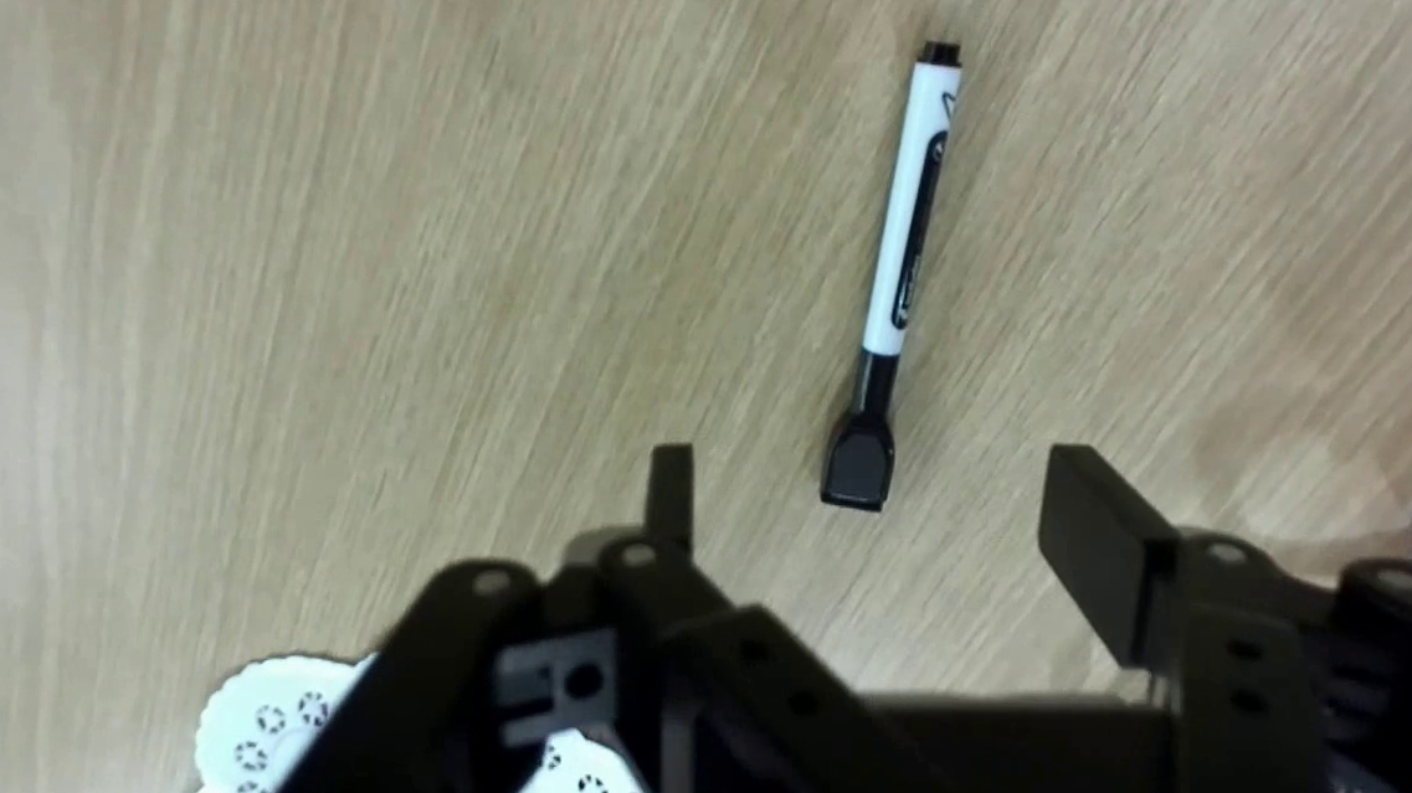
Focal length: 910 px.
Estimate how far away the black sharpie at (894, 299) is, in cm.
22.6
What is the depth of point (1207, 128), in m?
0.204
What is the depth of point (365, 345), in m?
0.255
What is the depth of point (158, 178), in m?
0.246
